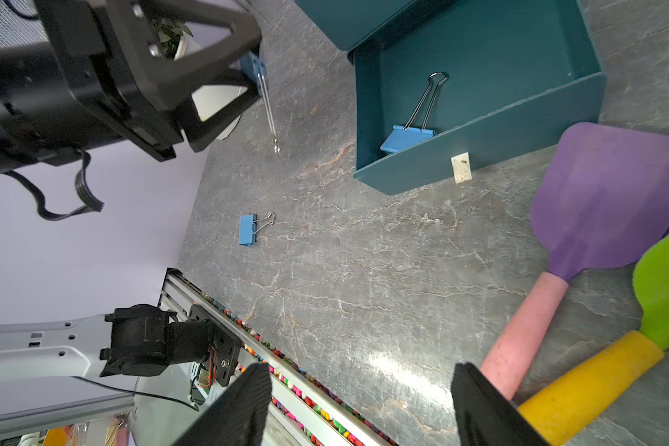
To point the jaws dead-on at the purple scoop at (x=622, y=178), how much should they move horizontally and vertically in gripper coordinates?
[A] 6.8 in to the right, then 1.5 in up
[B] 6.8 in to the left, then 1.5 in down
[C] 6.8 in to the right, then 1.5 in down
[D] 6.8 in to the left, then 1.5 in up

A

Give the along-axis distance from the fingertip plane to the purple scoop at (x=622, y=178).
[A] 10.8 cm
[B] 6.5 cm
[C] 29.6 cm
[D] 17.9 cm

A

